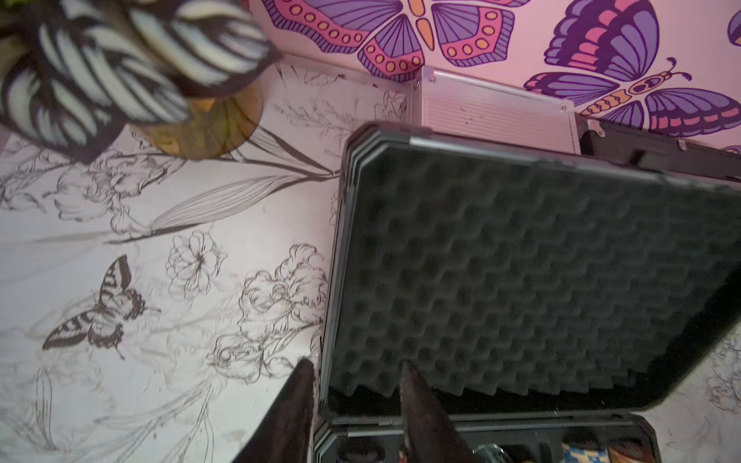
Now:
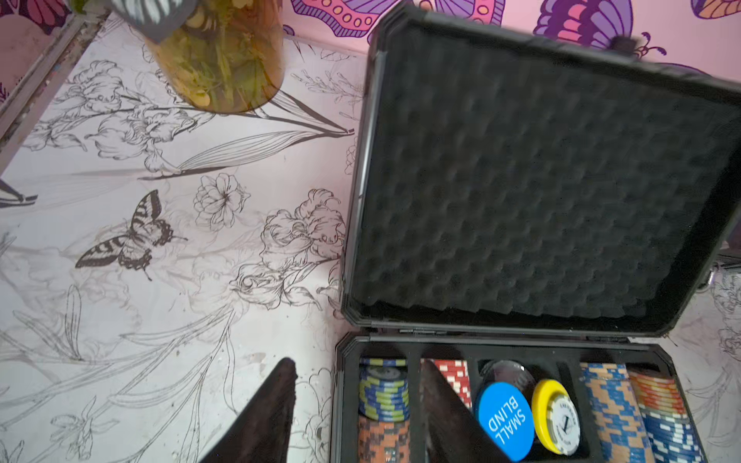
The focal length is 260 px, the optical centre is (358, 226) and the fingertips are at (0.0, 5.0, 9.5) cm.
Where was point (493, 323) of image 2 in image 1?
[476, 410]
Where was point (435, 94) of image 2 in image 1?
[420, 203]
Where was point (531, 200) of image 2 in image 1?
[525, 293]
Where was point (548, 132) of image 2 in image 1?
[551, 232]
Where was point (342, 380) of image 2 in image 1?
out of view
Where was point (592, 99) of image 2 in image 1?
[604, 200]
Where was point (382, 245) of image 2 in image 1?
[362, 340]
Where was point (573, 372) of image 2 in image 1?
[554, 452]
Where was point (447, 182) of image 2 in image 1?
[434, 282]
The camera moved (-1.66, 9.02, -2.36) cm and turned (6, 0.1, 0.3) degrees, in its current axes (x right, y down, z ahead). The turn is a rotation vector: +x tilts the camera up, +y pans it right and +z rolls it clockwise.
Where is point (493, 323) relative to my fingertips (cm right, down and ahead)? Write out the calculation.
Match in image 1: (476, 410)
Lens distortion: small
Corrected for the turn = (476, 410) rotated by (-6, -0.1, -0.3) degrees = (487, 453)
Shift in y = 453 - 323 = 130 px
Pixels from centre = 453 - 226 = 227 px
Depth = (focal length · move down - pixels from centre · move ahead) / shift = (260 · 9.02 - 227 · (-2.36)) / 130 = (2345.2 - (-535.72)) / 130 = 2880.92 / 130 = 22.2 cm
Right of the camera ≈ 11.6 cm
Down from the camera ≈ 7.8 cm
From the fingertips = (right, down, depth) - fingertips = (11.6, 7.8, 22.2) - (0.0, 5.0, 9.5) = (11.6, 2.8, 12.7) cm
Between the fingers? no
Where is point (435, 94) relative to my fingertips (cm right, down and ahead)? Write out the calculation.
Match in image 1: (420, 203)
Lens distortion: small
Corrected for the turn = (420, 203) rotated by (-6, -0.1, -0.3) degrees = (419, 230)
Shift in y = 230 - 94 = 136 px
Pixels from centre = 230 - 226 = 4 px
Depth = (focal length · move down - pixels from centre · move ahead) / shift = (260 · 9.02 - 4 · (-2.36)) / 136 = (2345.2 - (-9.44)) / 136 = 2354.64 / 136 = 17.3 cm
Right of the camera ≈ 5.2 cm
Down from the camera ≈ -8.3 cm
From the fingertips = (right, down, depth) - fingertips = (5.2, -8.3, 17.3) - (0.0, 5.0, 9.5) = (5.2, -13.3, 7.8) cm
Between the fingers? no
